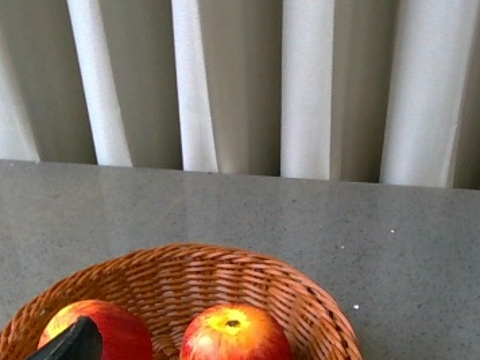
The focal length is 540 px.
does the wicker basket near (165, 283) fall within 20cm of gripper tips
no
